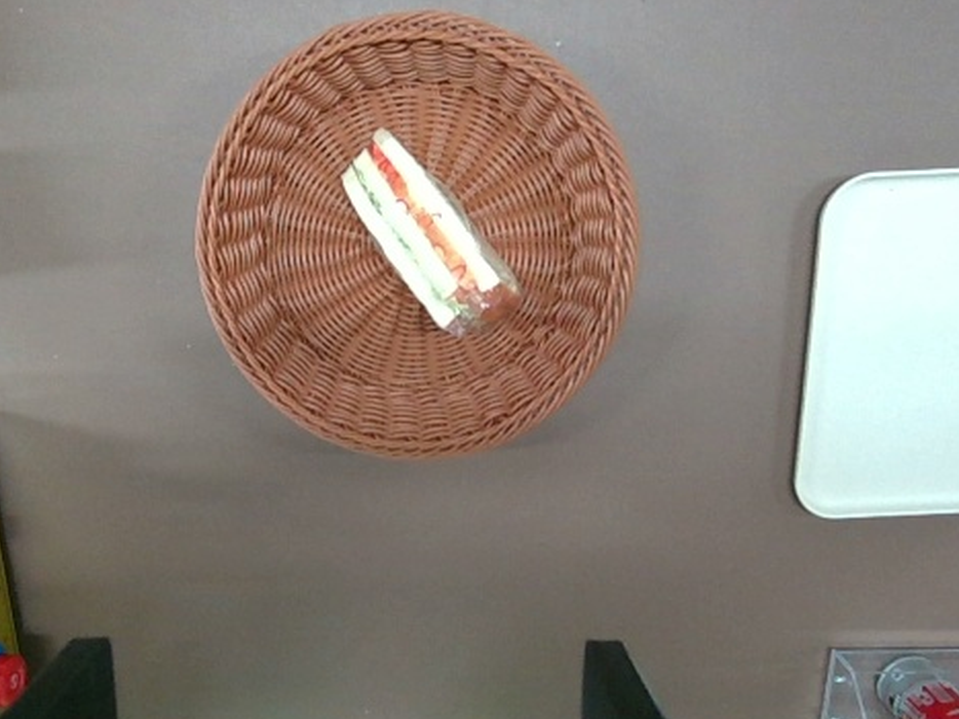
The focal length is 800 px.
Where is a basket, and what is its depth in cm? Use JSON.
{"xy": [288, 333], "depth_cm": 58.4}
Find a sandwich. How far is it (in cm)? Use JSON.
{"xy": [430, 235], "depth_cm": 47.2}
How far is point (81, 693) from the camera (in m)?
0.13
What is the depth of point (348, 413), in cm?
57.9
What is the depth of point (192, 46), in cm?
54.5
